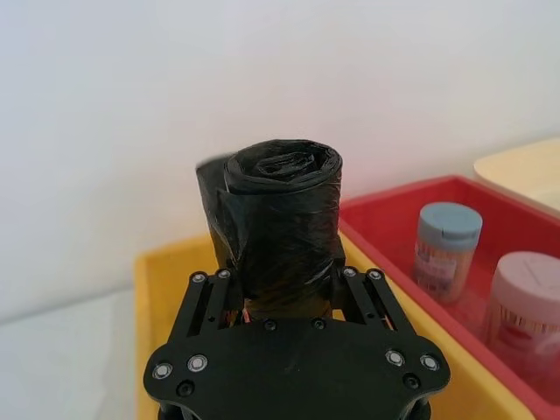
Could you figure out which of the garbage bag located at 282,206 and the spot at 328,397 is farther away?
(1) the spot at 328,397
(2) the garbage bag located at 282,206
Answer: 2
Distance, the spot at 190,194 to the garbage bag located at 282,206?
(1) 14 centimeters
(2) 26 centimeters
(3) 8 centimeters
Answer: 2
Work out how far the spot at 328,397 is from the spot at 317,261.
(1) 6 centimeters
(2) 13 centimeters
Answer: 1
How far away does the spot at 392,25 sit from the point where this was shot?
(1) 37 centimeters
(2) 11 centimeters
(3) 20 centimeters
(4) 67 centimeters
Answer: 1
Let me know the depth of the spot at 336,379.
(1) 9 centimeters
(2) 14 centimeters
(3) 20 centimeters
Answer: 1
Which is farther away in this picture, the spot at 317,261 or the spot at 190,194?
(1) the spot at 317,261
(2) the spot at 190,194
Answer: 2
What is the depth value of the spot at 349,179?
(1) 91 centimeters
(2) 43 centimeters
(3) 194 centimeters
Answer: 2
